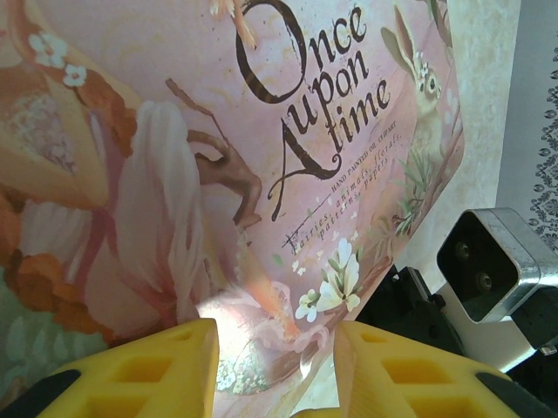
What's the distance to the spot at (238, 256) from the camera position?
(A) 98 mm
(B) 197 mm
(C) 139 mm
(D) 279 mm
A
Tell me the distance between the camera and the spot at (238, 114).
(A) 89 mm
(B) 45 mm
A
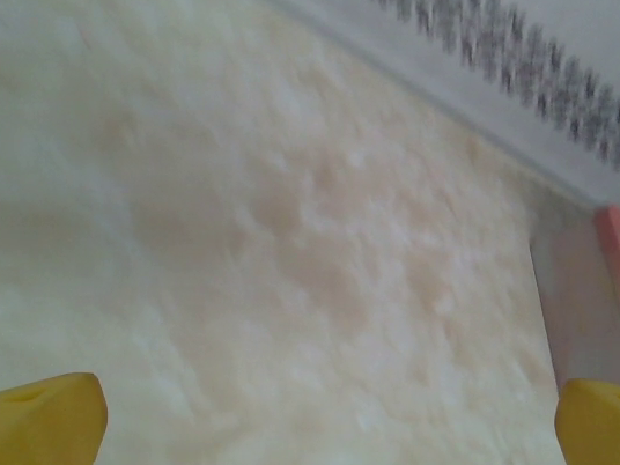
What's the distance to the spot at (568, 289) from the camera position?
(A) 728 mm
(B) 225 mm
(C) 405 mm
C
Tell me the distance between the camera and the spot at (144, 280).
(A) 119 mm
(B) 508 mm
(C) 57 mm
(D) 246 mm
D
